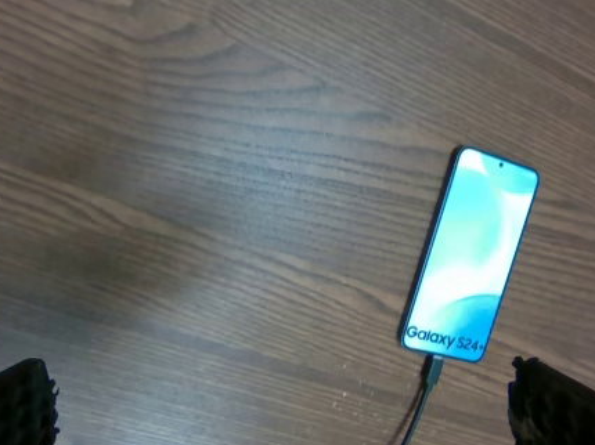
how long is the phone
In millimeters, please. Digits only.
155

